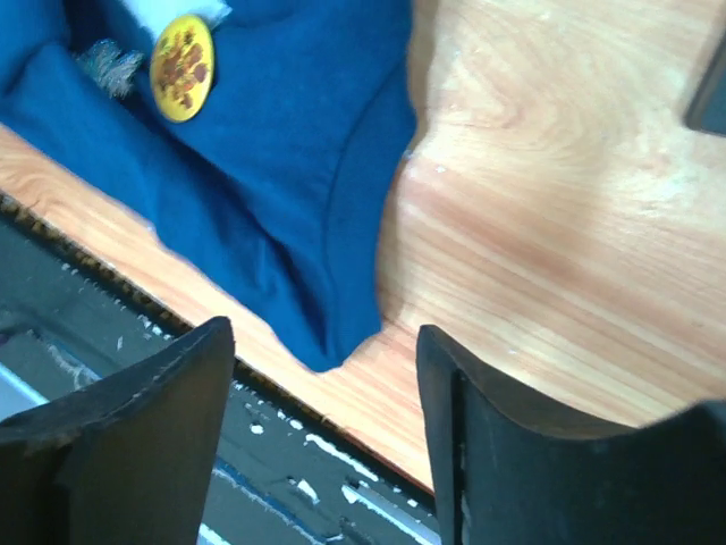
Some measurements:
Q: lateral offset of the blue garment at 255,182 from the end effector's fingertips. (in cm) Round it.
3 cm left
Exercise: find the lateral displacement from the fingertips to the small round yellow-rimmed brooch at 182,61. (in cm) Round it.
6 cm left
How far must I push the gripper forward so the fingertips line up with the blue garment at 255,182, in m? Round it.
About 0.08 m
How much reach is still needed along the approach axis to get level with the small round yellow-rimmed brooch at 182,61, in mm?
About 115 mm
